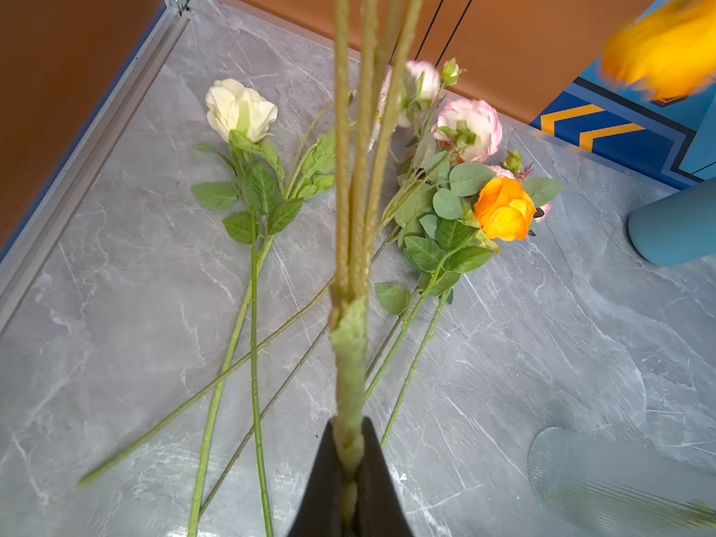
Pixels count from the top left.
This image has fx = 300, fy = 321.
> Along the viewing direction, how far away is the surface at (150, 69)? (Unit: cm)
37.5
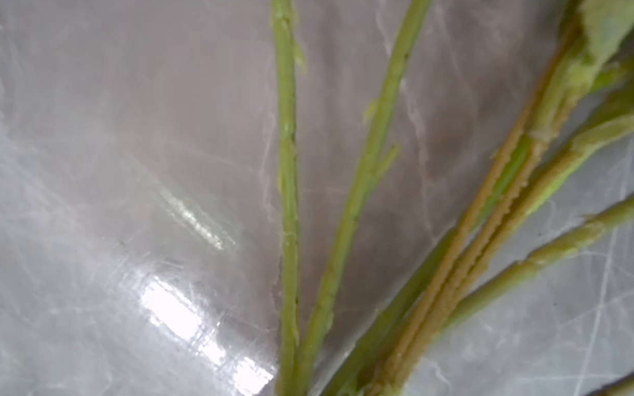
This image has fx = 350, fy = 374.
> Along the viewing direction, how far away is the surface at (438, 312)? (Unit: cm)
8.8
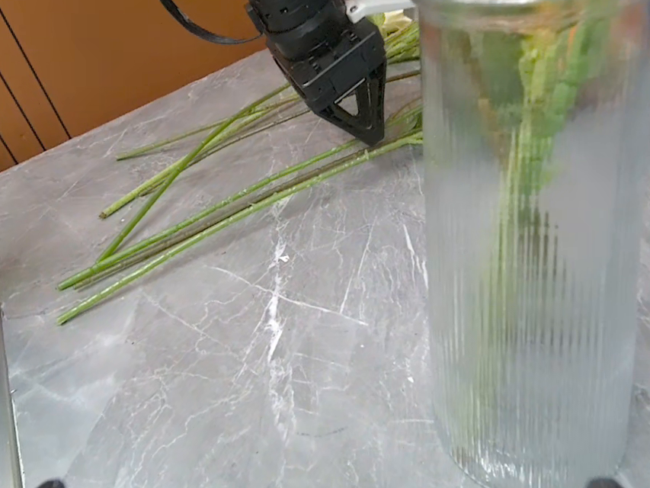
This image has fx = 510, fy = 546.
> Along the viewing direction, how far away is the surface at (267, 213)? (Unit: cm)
42.8
